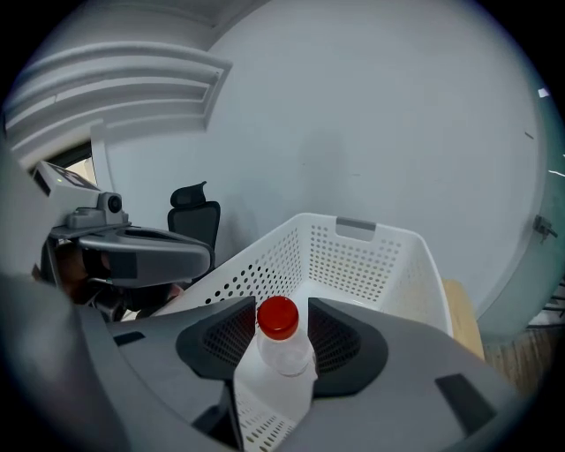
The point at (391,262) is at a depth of 22.3 cm.
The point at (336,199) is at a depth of 69.5 cm.
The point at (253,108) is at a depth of 69.5 cm.
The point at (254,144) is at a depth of 82.5 cm.
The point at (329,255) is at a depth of 30.9 cm.
